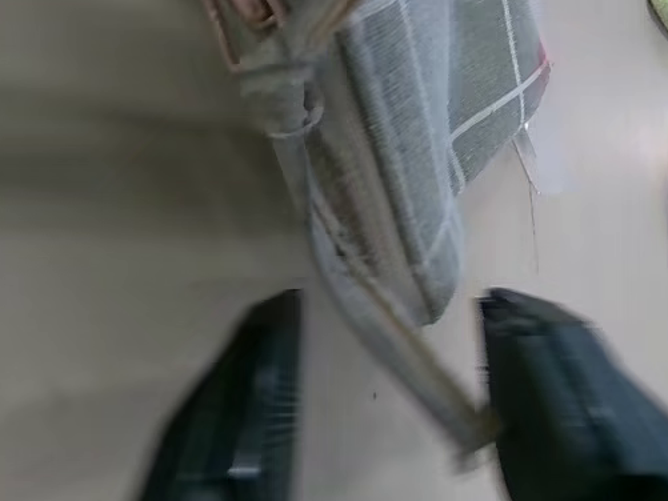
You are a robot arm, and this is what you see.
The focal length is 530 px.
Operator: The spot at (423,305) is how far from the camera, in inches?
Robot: 3.7 inches
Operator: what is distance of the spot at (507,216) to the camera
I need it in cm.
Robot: 17.3 centimetres
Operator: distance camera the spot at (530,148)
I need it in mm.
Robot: 191 millimetres
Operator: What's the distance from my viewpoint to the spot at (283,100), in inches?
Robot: 2.8 inches
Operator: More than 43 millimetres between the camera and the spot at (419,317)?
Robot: yes
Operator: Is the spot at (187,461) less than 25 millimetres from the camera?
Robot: no
